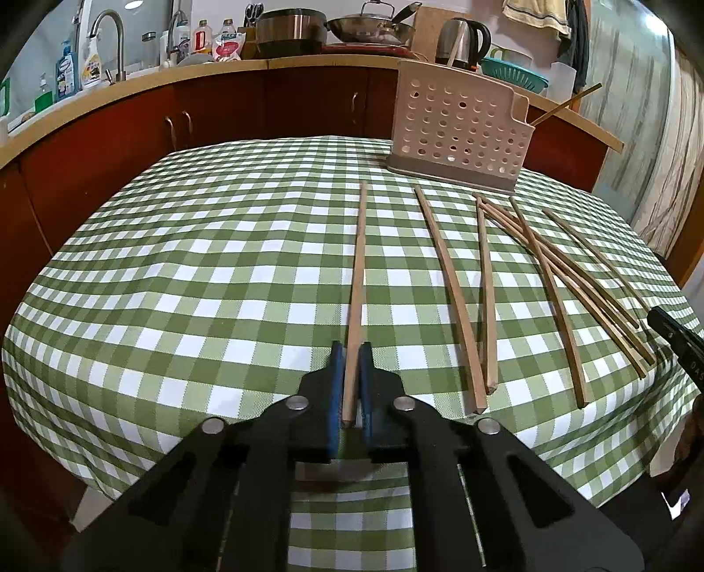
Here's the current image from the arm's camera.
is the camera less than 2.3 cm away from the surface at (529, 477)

no

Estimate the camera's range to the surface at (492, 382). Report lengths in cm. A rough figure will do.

11 cm

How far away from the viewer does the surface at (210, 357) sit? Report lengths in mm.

121 mm

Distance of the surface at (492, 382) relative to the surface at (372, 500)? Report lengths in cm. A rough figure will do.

9 cm

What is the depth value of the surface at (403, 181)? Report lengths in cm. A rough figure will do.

30 cm

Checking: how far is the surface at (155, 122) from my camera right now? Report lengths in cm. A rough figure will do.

41 cm

